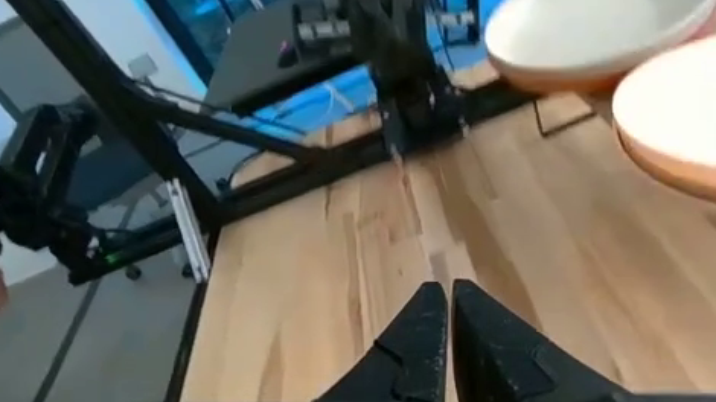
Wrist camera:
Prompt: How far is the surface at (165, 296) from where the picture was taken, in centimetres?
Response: The camera is 227.2 centimetres from the surface at (165, 296).

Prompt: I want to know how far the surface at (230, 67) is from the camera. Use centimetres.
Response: Looks like 120.3 centimetres.

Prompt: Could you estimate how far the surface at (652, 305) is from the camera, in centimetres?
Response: I'd estimate 40.5 centimetres.

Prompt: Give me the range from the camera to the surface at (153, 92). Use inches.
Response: The depth is 28.4 inches.

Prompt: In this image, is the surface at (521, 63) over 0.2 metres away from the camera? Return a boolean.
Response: true

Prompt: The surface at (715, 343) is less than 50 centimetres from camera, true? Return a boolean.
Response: true

